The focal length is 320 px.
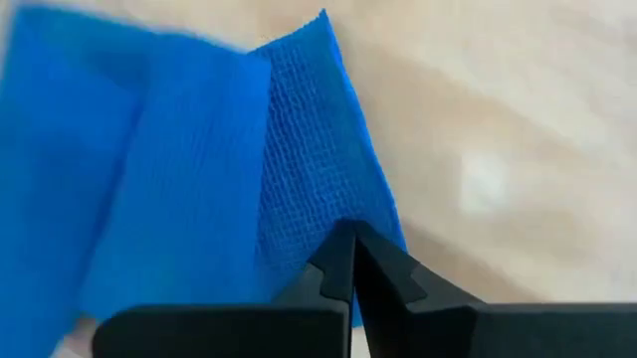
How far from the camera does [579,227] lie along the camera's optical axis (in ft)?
0.302

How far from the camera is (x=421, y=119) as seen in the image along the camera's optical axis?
9.3cm

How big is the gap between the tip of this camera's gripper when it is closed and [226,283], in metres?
0.047

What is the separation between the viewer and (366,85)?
0.094 m

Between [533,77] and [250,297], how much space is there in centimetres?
11.0

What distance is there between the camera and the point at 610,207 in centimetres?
9.0

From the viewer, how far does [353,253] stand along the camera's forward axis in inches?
3.24

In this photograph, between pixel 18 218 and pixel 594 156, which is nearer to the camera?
pixel 594 156

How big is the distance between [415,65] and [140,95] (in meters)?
0.088

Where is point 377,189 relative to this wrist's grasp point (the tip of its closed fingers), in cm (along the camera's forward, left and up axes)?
(-1.1, -0.6, 1.6)

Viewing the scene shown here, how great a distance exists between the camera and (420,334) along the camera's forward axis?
5.1cm

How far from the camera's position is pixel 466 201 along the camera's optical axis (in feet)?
0.314

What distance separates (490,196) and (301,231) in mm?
58

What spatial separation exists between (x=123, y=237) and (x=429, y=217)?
104 millimetres

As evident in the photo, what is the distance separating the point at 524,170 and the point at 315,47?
0.229 ft

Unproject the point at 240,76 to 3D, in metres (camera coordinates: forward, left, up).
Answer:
(0.097, 0.025, 0.032)

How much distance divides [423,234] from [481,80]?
0.048 meters

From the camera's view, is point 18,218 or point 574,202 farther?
point 18,218

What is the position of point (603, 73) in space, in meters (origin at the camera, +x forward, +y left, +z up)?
(0.083, -0.073, 0.028)

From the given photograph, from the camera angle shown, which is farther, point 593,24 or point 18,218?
point 18,218

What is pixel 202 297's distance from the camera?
113 millimetres

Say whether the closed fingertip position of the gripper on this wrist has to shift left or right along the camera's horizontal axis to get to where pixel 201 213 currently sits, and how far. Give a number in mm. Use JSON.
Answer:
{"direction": "left", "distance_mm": 51}

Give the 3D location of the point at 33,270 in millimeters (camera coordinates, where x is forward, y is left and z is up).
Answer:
(116, 106, -33)

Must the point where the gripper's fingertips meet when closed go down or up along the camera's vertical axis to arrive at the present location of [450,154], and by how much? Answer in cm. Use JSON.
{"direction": "up", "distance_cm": 2.6}

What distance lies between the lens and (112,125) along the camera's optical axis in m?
0.110
